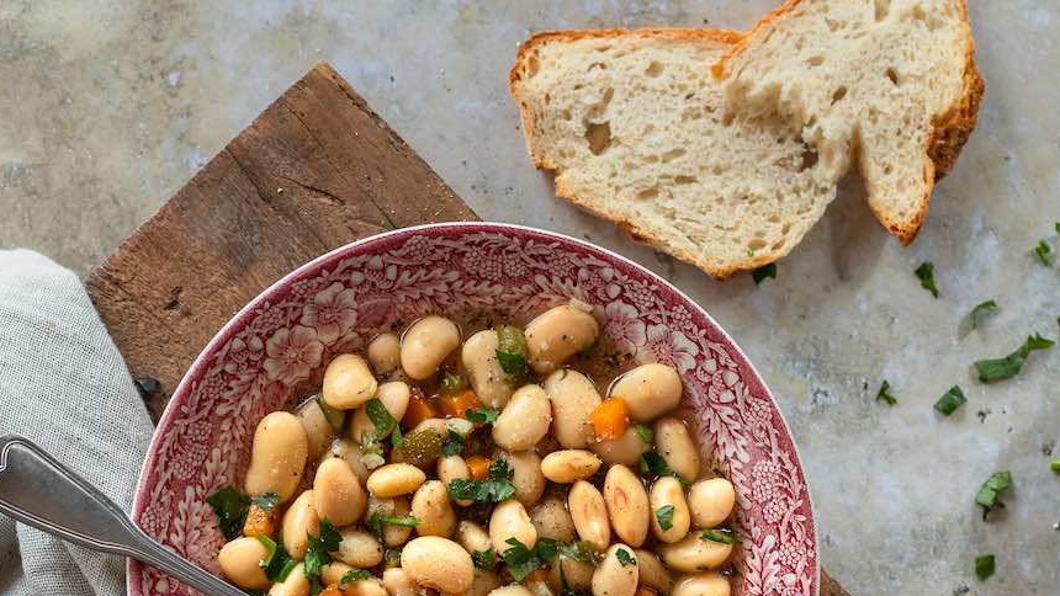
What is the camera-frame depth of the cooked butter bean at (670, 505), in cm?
71.5
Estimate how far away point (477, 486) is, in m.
0.719
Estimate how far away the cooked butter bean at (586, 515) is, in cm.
71.4
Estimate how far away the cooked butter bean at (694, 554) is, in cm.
72.0
